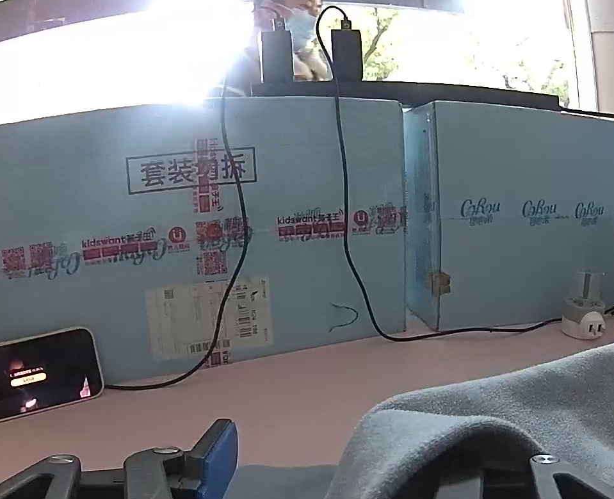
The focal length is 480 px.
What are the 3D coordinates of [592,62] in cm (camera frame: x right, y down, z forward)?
(120.2, -84.1, 166.9)

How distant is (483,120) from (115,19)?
241.8 cm

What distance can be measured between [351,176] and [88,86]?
226.1cm

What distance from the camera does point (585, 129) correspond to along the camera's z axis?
21.76 inches

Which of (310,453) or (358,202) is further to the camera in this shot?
(358,202)

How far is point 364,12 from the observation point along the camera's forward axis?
269.9 cm

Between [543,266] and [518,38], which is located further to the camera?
[518,38]

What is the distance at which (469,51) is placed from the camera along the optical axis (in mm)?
2691

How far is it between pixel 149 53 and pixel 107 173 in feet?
7.511

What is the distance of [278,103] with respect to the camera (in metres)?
0.477

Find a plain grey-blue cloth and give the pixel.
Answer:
(540, 419)

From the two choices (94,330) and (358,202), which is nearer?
(94,330)

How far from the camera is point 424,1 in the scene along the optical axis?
105.08 inches

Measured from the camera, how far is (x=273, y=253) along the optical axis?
496 mm

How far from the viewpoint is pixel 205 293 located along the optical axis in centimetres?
47.5

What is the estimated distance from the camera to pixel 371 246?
0.533 metres

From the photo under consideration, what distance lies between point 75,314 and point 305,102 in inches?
12.41

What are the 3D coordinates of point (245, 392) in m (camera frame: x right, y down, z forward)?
(-0.058, 0.132, 0.429)
